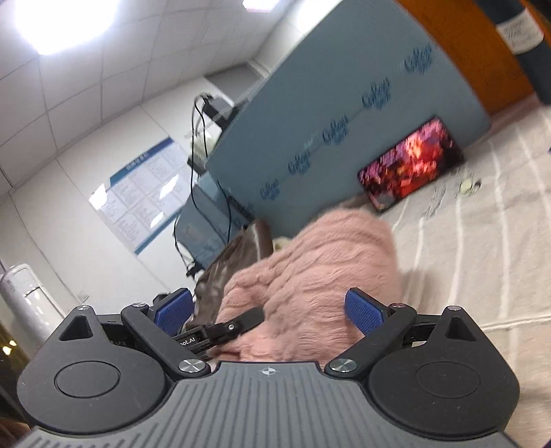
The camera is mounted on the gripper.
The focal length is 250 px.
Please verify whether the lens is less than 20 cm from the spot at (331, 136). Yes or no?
no

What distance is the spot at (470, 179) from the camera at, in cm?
22.3

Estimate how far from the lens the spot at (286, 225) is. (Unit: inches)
20.1

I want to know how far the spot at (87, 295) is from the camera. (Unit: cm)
174.9

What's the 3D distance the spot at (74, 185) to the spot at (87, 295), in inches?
42.1

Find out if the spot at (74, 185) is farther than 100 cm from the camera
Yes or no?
yes

